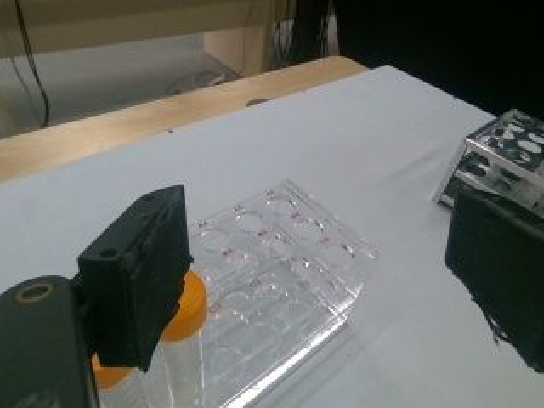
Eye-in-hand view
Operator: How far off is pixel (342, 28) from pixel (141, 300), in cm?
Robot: 160.0 cm
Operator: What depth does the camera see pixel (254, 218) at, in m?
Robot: 0.216 m
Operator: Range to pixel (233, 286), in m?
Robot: 0.181 m
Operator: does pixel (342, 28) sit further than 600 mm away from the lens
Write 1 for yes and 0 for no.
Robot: 1
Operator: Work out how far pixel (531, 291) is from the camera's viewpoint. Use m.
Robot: 0.070 m
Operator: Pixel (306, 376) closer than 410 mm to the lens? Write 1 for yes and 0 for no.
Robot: 1
